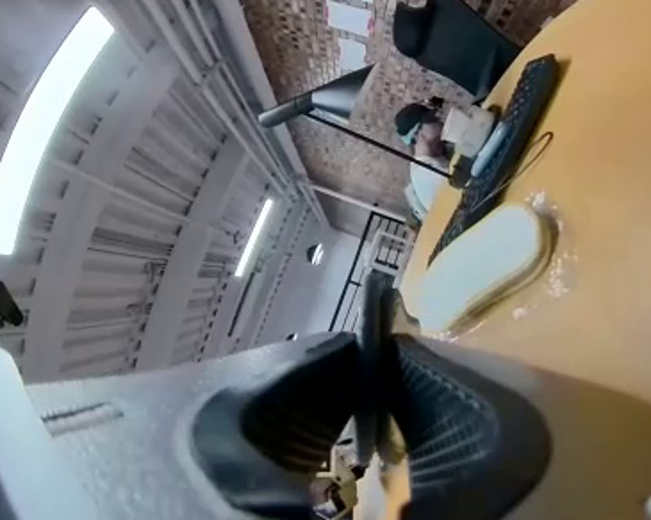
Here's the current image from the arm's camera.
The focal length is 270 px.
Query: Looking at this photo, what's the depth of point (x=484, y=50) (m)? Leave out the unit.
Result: 0.79
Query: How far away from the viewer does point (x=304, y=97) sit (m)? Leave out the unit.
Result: 0.55
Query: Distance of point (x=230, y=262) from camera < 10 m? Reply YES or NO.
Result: YES
